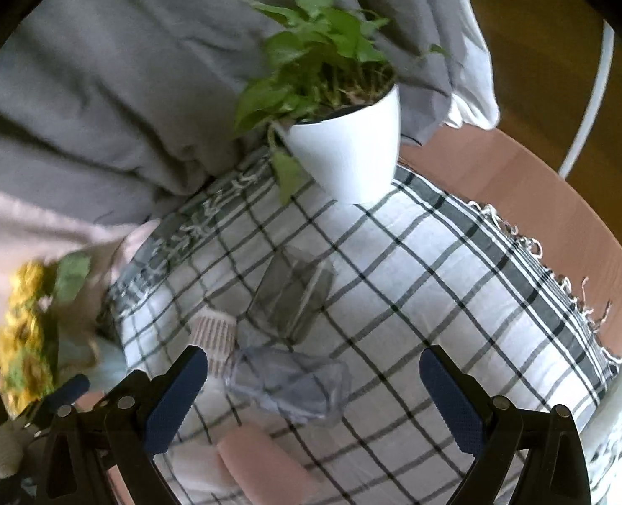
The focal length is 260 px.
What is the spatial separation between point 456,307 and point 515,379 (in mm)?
112

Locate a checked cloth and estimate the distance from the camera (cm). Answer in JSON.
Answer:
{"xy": [434, 278], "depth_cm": 26.4}

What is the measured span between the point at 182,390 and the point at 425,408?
0.237 metres

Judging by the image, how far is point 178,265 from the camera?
400 mm

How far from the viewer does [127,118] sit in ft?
0.772

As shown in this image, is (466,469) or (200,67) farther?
(200,67)

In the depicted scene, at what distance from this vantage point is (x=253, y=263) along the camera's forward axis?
351mm

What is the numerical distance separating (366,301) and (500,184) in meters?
0.257

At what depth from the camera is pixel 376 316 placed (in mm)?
269

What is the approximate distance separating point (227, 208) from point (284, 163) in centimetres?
20.0

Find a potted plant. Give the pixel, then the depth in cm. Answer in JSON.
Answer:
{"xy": [342, 149], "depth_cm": 23.4}

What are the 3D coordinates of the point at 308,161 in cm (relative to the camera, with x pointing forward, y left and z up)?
(27.0, 0.3, 10.0)

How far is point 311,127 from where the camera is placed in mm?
209

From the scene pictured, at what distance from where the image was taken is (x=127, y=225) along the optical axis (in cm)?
39.9

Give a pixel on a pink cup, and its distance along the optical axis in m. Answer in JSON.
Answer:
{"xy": [267, 473], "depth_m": 0.177}

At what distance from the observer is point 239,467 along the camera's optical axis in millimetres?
185

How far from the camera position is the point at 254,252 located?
0.359 m

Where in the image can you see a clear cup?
[288, 389]

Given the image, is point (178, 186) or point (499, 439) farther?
point (178, 186)

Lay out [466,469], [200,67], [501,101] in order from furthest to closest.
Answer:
[501,101]
[200,67]
[466,469]

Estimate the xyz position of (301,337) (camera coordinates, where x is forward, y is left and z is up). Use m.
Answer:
(0.272, 0.010, -0.093)
